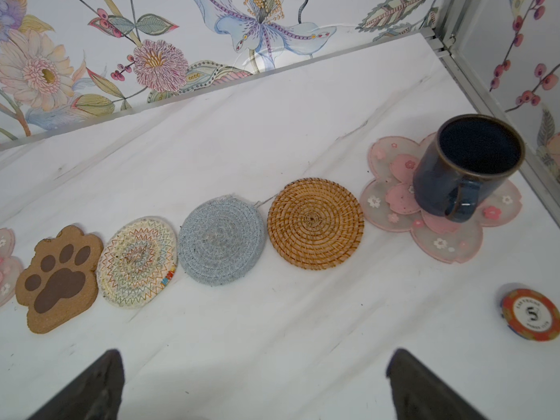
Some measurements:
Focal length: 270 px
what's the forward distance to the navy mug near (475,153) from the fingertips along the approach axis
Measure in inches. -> 7 in.
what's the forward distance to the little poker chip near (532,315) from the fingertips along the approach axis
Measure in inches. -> 4 in.
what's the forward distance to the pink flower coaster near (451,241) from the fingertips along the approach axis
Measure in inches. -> 7 in.
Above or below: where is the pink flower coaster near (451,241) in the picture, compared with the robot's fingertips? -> The pink flower coaster near (451,241) appears above the robot's fingertips in the picture.
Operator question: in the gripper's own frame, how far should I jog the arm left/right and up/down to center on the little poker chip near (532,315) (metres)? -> You'd move 0.24 m to the right and 0.09 m down.
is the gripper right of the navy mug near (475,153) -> no
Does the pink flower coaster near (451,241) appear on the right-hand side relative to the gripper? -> yes
